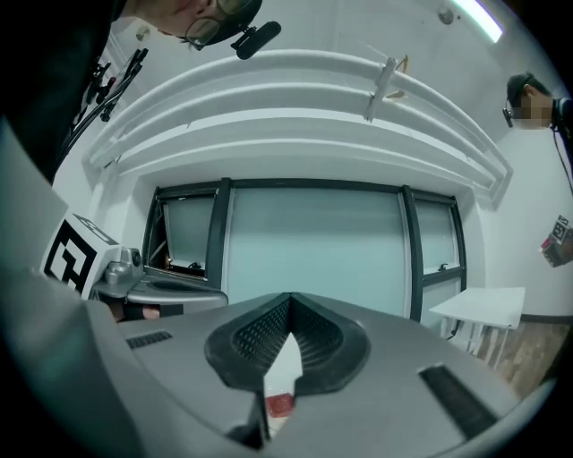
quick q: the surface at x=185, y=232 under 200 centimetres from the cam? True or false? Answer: True
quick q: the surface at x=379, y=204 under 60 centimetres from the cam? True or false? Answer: False
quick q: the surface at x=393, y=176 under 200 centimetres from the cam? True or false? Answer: True
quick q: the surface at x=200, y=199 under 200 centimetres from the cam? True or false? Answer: True
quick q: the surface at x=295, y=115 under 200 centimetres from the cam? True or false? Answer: True
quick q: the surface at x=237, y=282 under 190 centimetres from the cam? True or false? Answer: True
